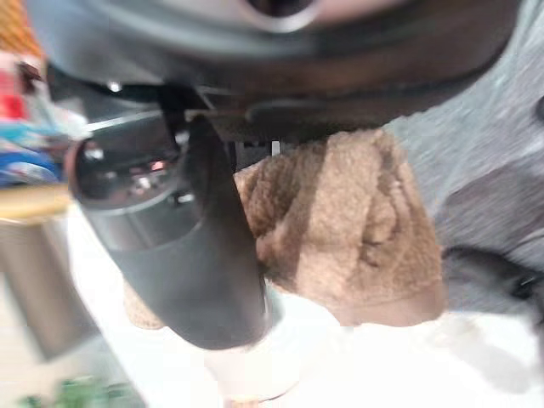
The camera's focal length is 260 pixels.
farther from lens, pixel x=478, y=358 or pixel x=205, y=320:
pixel x=478, y=358
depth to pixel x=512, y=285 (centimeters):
44
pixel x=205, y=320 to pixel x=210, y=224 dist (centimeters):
3
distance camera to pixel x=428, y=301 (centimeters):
9
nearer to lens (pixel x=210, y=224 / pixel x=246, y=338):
pixel x=210, y=224
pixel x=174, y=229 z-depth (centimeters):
6
